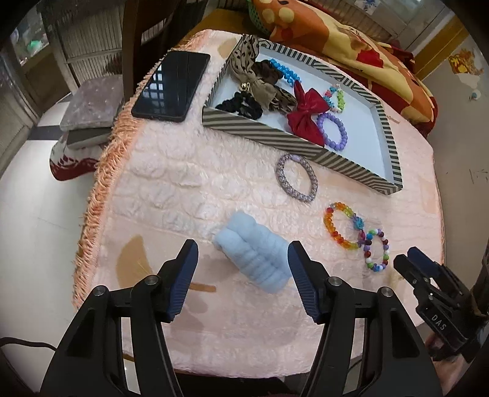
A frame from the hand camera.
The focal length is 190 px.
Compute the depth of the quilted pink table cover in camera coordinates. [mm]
187

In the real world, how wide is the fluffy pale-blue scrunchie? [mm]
44

